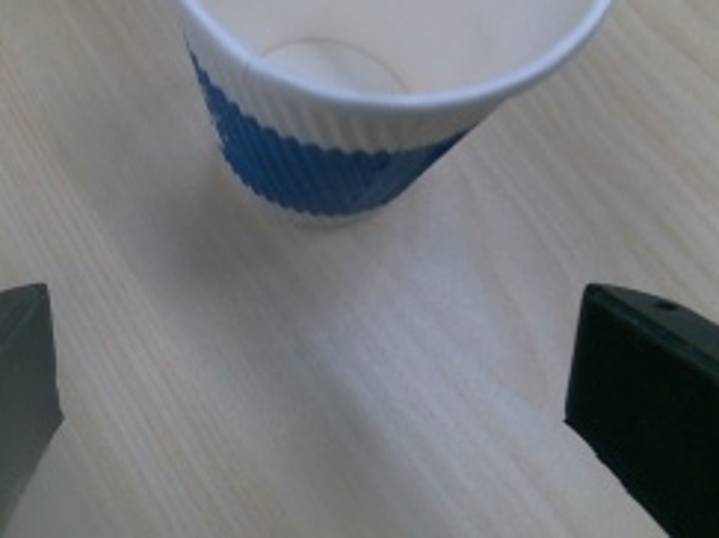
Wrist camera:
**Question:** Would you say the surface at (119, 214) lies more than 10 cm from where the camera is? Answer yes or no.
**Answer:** Yes

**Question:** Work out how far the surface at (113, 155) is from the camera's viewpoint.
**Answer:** 17.7 cm.

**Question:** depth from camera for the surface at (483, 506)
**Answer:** The surface at (483, 506) sits about 17.2 cm away.

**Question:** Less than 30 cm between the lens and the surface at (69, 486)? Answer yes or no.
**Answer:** Yes

